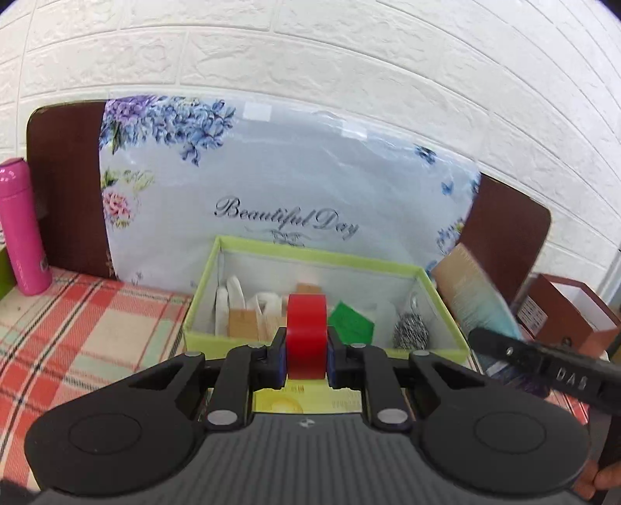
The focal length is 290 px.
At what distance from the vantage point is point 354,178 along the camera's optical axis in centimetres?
31.9

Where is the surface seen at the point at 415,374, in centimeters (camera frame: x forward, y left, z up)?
(8.7, -3.7, -3.7)

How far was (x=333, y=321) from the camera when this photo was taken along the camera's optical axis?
35.0 cm

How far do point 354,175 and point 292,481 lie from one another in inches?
12.39

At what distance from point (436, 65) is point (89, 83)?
440 millimetres

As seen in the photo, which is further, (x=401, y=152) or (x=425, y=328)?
(x=425, y=328)

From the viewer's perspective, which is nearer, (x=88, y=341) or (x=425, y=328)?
(x=88, y=341)

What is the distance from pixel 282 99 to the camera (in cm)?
28.6

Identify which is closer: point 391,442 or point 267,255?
point 391,442

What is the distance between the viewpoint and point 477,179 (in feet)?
1.08

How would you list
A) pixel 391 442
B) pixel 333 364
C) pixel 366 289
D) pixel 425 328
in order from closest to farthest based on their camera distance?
pixel 391 442 < pixel 333 364 < pixel 425 328 < pixel 366 289

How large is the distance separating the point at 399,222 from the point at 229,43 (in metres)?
0.30

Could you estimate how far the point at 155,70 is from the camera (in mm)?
248

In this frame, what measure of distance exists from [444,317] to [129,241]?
1.347ft

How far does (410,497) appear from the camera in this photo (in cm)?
3.5

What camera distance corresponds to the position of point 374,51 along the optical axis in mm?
260

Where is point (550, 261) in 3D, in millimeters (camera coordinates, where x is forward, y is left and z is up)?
(447, -517, 3)

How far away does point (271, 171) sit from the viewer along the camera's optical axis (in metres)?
0.31

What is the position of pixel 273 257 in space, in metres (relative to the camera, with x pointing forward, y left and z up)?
(0.361, 0.041, 0.007)

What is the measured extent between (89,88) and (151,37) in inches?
4.21

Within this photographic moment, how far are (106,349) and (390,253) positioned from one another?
1.236ft

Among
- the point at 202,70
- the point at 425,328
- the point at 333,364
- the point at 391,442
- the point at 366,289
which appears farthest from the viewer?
the point at 366,289

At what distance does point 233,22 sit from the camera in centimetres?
23.0
